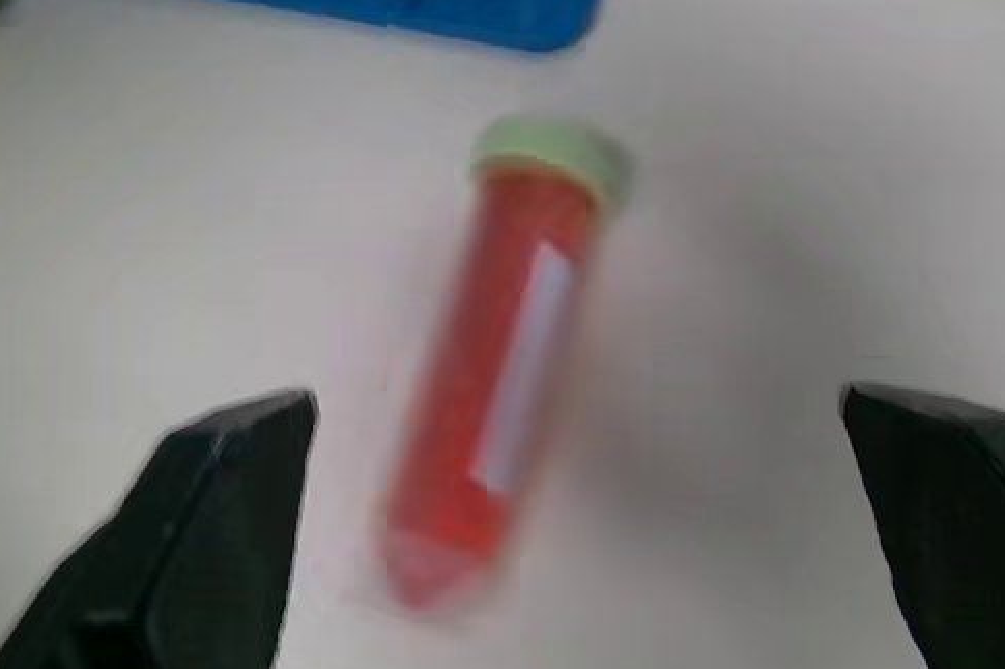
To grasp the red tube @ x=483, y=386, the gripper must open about 2.8 cm.
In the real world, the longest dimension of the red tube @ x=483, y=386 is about 11.6 cm.
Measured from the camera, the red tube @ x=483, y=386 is 17.7 cm away.
